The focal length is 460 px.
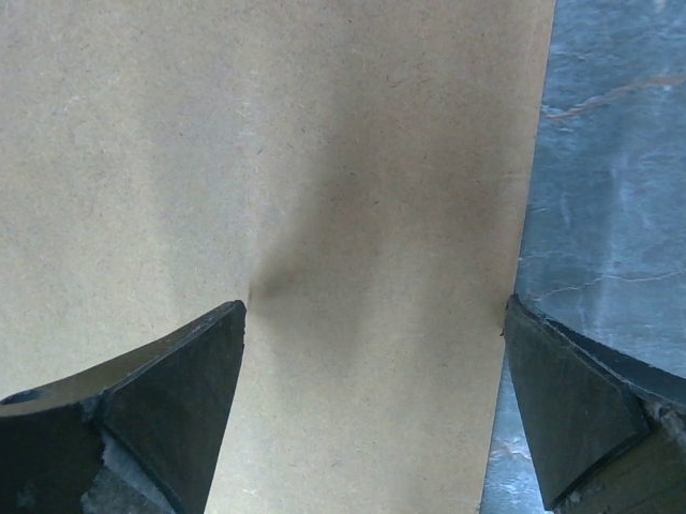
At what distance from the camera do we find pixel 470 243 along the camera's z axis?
0.142m

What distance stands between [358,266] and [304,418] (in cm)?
6.5

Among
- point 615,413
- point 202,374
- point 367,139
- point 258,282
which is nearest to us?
point 615,413

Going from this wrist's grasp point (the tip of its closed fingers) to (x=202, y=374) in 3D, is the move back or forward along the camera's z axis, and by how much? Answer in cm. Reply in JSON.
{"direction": "back", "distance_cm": 3.4}

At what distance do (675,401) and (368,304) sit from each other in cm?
9.8

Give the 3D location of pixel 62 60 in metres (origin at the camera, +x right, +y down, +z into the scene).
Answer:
(-0.083, -0.058, 0.143)

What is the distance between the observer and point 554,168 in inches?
5.16

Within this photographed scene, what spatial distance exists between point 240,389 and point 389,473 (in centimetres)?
6.6

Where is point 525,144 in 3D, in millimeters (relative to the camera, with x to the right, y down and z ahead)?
(53, -33, 130)

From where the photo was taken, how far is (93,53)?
141 mm

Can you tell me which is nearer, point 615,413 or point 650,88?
point 615,413

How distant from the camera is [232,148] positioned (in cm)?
14.4

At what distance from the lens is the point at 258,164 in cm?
14.4

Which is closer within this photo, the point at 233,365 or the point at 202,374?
the point at 202,374

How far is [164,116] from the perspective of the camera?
144 mm

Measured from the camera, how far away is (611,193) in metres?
0.131

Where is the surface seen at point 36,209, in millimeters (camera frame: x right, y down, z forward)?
(-102, -16, 161)

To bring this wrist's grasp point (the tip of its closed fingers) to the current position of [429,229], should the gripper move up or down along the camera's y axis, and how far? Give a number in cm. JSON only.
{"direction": "up", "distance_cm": 2.6}

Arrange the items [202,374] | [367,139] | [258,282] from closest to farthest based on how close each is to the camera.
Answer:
[202,374], [367,139], [258,282]

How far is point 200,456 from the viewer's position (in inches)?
4.51

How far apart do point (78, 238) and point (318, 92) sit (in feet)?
0.315

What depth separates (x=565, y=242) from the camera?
138 mm

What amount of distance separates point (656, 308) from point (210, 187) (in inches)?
5.78

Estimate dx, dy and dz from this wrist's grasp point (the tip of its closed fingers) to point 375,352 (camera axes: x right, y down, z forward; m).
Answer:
(0.002, 0.016, 0.011)

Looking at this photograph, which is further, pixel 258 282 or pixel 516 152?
pixel 258 282

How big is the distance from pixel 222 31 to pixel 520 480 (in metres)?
0.183

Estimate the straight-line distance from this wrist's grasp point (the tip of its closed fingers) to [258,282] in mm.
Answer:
40
